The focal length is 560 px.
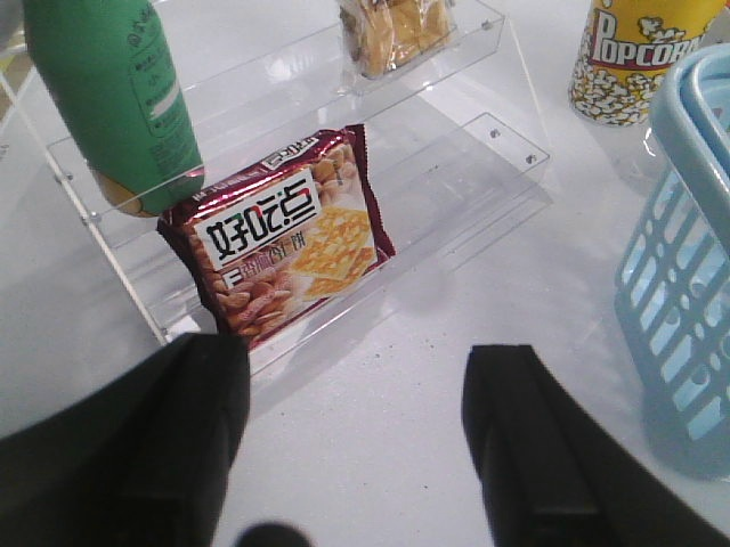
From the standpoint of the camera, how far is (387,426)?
1.240 ft

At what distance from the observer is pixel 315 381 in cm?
39.7

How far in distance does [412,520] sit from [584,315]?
200 millimetres

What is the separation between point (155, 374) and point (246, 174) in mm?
269

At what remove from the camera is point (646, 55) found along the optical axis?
1.598ft

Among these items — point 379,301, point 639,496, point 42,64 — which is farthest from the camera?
point 379,301

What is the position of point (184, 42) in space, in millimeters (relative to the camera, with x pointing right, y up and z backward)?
(-212, 240, -657)

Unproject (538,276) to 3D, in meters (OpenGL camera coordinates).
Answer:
(0.140, -0.023, -0.453)

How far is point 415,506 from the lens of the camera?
1.141 feet

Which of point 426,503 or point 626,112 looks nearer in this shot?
point 426,503

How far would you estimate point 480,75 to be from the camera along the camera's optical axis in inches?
24.23

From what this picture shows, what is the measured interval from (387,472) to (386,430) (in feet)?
0.088

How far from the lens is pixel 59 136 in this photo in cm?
55.6

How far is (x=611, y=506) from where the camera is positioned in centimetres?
7.0

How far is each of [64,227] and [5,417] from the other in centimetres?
16.9

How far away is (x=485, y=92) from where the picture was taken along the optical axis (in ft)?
1.960

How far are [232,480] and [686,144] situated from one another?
0.324 metres

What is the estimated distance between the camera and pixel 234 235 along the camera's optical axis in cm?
34.0

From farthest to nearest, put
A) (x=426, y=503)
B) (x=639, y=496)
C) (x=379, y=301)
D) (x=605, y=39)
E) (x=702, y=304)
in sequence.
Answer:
(x=605, y=39) > (x=379, y=301) > (x=426, y=503) > (x=702, y=304) > (x=639, y=496)

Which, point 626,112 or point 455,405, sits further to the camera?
point 626,112

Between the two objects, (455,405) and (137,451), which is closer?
(137,451)

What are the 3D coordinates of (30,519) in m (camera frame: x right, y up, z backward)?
(-0.037, -0.030, -0.062)

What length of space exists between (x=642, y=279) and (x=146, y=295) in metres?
0.367
